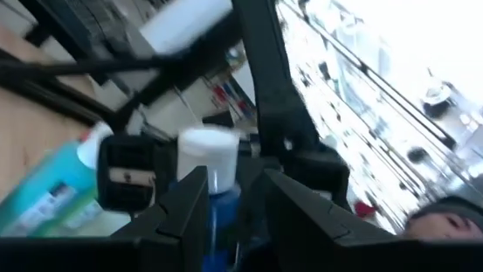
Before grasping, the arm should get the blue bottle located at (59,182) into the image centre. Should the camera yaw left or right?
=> left
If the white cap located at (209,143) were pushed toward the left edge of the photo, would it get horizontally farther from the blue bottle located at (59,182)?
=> no
